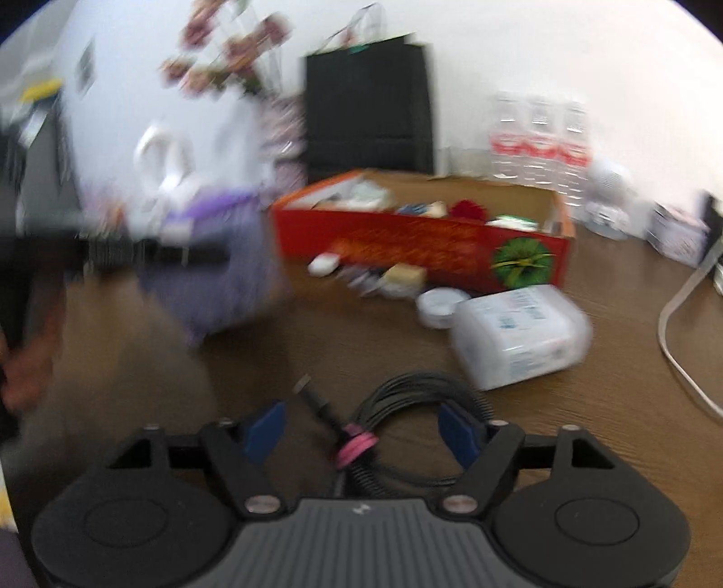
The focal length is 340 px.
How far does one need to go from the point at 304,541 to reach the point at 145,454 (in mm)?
57

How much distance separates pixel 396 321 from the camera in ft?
0.930

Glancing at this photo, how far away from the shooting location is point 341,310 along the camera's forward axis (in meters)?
0.304

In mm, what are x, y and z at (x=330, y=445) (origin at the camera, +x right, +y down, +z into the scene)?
(-19, 69, 186)

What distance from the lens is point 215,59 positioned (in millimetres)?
690

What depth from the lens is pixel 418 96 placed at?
18.73 inches

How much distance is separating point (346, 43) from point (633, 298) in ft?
2.184

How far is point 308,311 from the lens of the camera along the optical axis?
0.306 meters

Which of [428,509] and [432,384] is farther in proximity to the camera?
[432,384]

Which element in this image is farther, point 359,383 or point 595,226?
point 595,226

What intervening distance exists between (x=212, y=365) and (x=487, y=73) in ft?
2.137

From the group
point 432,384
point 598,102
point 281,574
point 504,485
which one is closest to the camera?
point 281,574

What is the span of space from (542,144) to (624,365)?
0.428m

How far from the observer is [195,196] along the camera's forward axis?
1.417 feet

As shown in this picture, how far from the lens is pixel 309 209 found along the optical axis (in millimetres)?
349

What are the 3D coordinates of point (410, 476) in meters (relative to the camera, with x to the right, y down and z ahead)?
(0.023, 0.073, 0.150)

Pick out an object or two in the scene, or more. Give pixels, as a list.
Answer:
- coiled black cable (420, 398)

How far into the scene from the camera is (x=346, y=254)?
0.363 m
